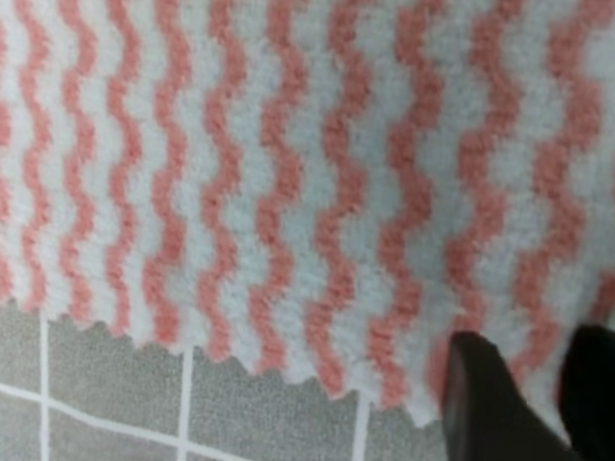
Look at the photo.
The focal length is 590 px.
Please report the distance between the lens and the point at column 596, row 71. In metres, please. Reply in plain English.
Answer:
In this image, the depth of the point at column 596, row 71 is roughly 0.112 metres.
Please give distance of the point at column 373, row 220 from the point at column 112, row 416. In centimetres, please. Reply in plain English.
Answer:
The actual distance between the point at column 373, row 220 and the point at column 112, row 416 is close to 9.6 centimetres.
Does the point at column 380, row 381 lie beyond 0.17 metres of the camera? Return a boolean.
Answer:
False
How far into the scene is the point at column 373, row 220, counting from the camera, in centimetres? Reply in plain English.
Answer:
From the lens, the point at column 373, row 220 is about 13.0 centimetres away.
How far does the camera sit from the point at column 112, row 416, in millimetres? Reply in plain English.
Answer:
The camera is separated from the point at column 112, row 416 by 167 millimetres.
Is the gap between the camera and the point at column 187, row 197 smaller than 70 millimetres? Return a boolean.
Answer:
False
